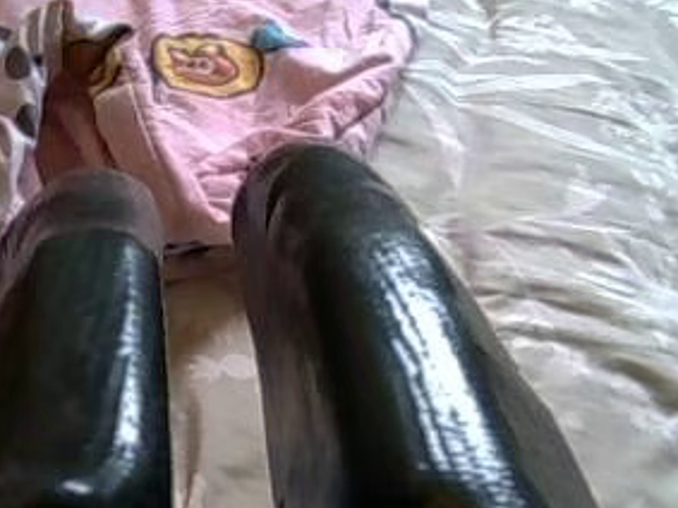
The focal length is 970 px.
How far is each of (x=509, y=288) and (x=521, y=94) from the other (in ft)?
0.674

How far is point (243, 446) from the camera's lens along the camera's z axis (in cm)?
46.2

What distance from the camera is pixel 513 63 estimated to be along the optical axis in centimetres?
76.8

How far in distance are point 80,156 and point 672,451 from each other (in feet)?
1.138

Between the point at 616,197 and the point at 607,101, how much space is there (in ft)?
0.358

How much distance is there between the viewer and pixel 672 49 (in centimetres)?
82.0

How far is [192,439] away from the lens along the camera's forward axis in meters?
0.458

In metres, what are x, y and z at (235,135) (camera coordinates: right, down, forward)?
(-0.066, -0.072, 0.593)

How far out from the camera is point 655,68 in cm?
79.7

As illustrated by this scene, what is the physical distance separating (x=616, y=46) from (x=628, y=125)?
103mm

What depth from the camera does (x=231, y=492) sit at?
1.449 ft

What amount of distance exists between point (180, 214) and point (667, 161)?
1.234 ft

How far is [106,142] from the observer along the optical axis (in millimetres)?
502

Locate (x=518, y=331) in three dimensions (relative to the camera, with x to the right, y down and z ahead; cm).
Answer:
(9.8, 4.5, 56.3)

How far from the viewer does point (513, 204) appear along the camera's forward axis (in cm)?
64.5

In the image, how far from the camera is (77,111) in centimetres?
51.8

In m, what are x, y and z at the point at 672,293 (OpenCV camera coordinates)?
(0.194, 0.025, 0.612)
